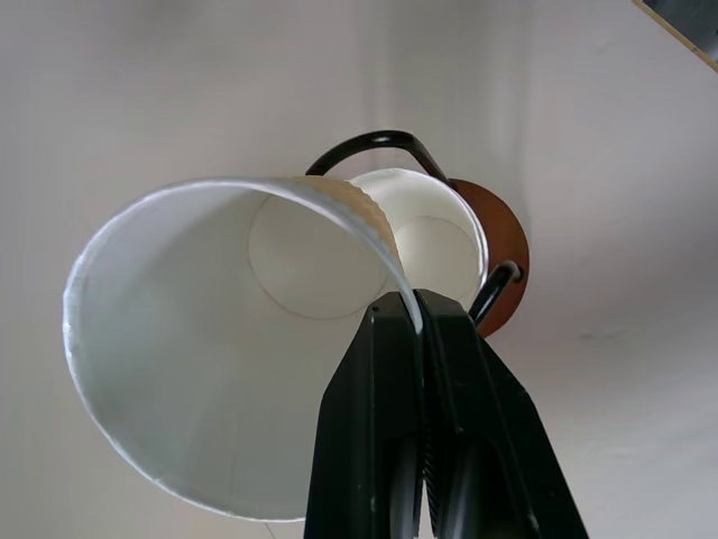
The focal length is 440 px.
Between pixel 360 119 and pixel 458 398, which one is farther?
pixel 360 119

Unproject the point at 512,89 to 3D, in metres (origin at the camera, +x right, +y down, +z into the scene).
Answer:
(0.093, -0.111, 0.266)

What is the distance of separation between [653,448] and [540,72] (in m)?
0.226

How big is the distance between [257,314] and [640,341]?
0.216 metres

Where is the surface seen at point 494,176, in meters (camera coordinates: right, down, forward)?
(0.082, -0.058, 0.270)

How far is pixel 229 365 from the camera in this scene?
13.2 cm

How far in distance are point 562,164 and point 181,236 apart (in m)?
0.229

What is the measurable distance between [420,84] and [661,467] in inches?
10.54

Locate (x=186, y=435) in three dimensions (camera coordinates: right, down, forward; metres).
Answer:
(-0.039, 0.037, 0.100)

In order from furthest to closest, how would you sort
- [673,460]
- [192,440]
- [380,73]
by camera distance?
[380,73]
[673,460]
[192,440]

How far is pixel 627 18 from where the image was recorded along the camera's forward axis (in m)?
0.245

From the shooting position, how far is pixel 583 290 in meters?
0.256

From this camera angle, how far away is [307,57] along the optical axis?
31.2 cm

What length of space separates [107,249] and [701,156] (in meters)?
0.283

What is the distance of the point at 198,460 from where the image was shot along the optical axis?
0.097m

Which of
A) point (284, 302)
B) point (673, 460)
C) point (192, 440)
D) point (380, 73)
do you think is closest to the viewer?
point (192, 440)

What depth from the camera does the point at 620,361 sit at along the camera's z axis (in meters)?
0.251

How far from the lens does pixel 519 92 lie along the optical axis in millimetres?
265

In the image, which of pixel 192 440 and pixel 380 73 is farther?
pixel 380 73

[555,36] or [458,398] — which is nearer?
[458,398]

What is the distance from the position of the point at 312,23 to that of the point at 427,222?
0.555 feet

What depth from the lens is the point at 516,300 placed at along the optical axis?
0.265 meters

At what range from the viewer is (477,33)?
27.3 cm
